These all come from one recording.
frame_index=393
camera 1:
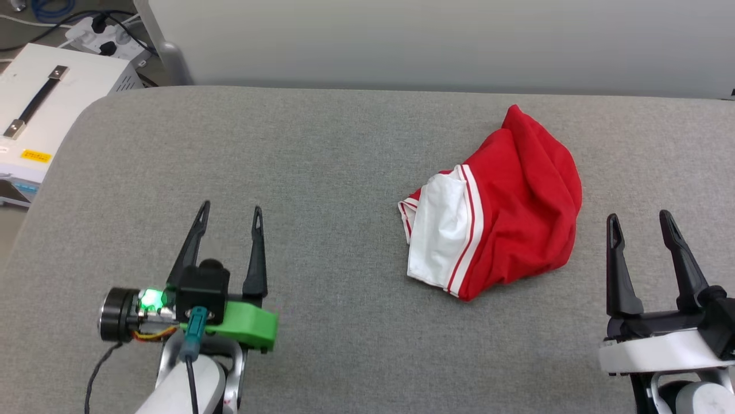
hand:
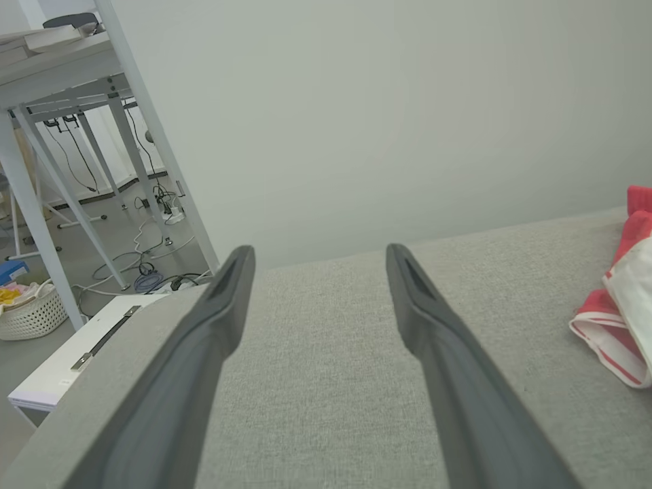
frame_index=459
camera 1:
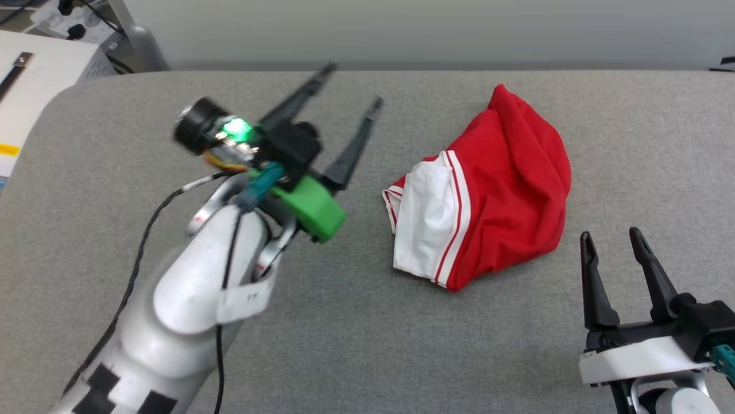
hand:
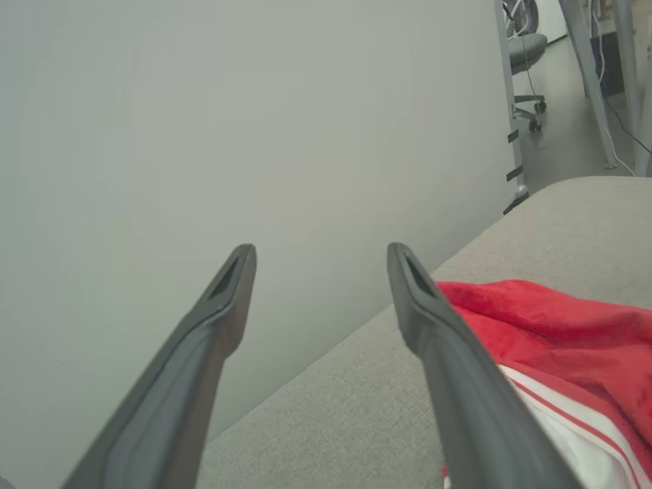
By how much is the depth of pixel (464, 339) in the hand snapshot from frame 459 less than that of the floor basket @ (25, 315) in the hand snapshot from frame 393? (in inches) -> 37.4 in.
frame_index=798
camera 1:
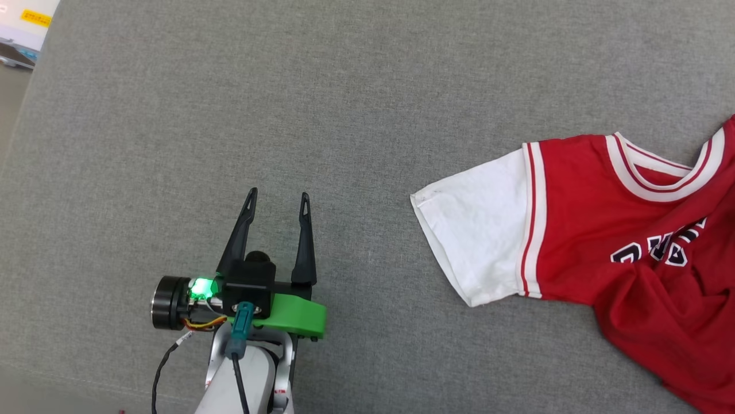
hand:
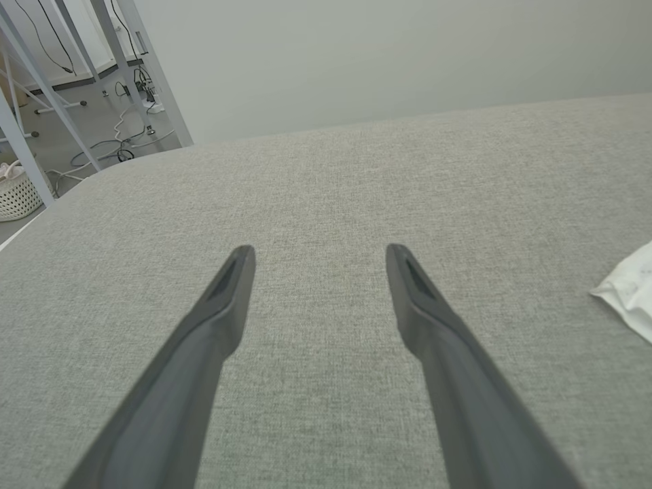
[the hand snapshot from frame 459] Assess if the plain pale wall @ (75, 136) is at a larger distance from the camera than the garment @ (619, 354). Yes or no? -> Yes.
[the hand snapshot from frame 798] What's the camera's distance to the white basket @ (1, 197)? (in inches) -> 37.5 in.
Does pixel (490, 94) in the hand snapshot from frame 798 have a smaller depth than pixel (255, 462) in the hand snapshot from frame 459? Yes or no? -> No.
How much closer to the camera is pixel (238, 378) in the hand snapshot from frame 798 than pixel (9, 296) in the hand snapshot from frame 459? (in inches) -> 9.9 in.
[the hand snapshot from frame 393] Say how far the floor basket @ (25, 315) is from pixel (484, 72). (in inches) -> 57.0 in.
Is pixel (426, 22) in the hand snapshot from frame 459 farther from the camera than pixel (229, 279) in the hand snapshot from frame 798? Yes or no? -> Yes.
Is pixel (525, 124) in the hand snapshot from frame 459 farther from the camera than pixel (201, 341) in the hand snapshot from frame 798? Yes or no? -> Yes.
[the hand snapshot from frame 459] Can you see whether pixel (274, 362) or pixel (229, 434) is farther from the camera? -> Pixel (274, 362).
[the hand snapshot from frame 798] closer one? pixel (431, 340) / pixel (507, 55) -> Pixel (431, 340).
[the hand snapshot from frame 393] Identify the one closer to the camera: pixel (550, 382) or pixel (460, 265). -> Pixel (550, 382).
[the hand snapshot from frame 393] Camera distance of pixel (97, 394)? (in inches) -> 12.9 in.
